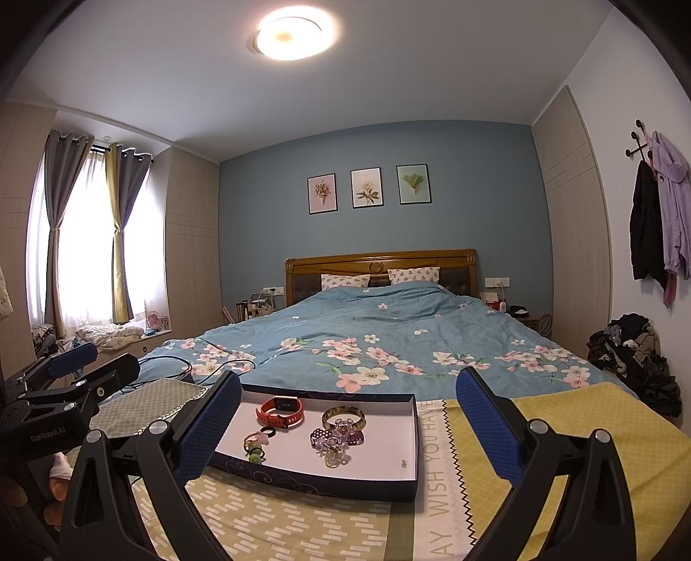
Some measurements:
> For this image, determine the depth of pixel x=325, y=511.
0.19 m
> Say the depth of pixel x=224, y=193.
2.82 m
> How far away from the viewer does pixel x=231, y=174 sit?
2.78 m
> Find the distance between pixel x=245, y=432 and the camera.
0.32 m
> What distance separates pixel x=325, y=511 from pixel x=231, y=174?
3.41 m
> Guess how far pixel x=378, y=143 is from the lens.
2.33 m
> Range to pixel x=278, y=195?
2.65 m
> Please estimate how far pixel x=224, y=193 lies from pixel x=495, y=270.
3.12 m
